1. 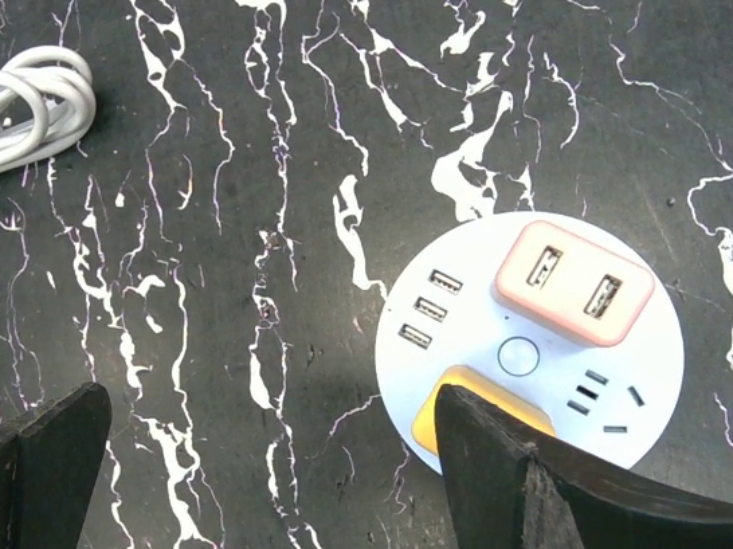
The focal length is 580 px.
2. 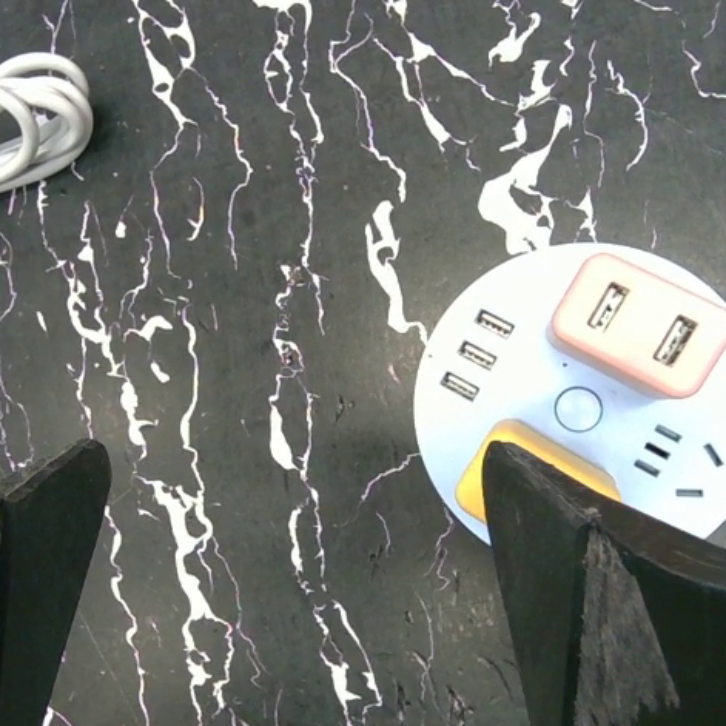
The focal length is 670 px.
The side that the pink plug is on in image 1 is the right.
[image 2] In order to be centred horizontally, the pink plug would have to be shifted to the left.
